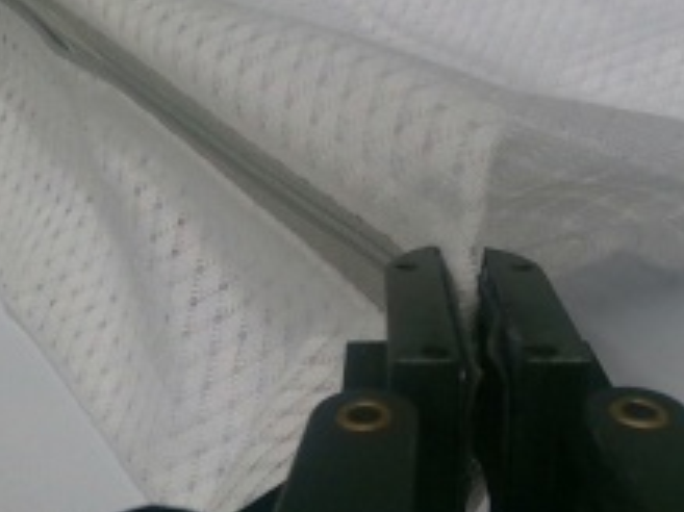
- the point at (x=51, y=157) behind the point at (x=73, y=407) (depth): 3.8 cm.
- the point at (x=226, y=298) behind the point at (x=379, y=426) (depth): 10.1 cm.
- the point at (x=151, y=35) behind the point at (x=570, y=260) (depth): 2.4 cm.
